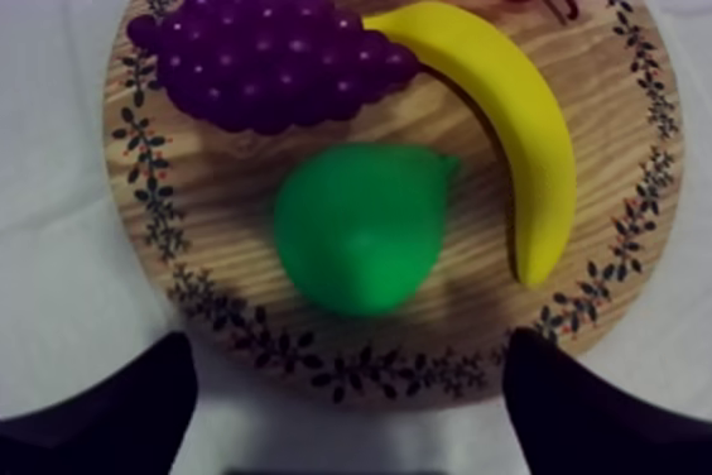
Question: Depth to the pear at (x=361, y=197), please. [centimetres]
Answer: 16.3 centimetres

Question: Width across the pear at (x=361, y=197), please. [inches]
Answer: 2.3 inches

